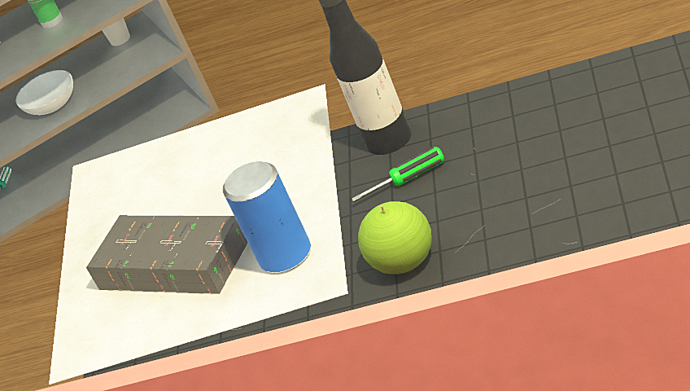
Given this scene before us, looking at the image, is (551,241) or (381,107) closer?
(551,241)

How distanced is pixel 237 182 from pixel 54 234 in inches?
67.09

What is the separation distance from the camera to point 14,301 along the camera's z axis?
10.677 feet

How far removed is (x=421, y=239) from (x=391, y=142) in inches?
9.27

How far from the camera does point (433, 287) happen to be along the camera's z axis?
171.1 cm

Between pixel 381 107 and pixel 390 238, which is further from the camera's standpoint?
pixel 381 107

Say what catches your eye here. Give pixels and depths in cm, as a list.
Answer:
- screwdriver (410, 169): 185.2 cm
- box (168, 254): 184.7 cm

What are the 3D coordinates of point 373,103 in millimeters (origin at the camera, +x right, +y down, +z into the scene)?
(34, -111, 1873)

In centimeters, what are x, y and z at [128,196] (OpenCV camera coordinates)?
(-28.3, 0.2, 203.6)

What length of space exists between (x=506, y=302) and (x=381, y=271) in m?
0.544

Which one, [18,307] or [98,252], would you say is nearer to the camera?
[98,252]

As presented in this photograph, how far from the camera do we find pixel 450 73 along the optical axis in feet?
10.998

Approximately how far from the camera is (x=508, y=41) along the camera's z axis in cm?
337.0

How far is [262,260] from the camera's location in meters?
1.807

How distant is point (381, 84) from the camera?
6.121 feet

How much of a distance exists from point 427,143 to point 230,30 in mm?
1950

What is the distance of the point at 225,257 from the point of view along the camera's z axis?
1835 mm

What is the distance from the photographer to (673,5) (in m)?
3.271
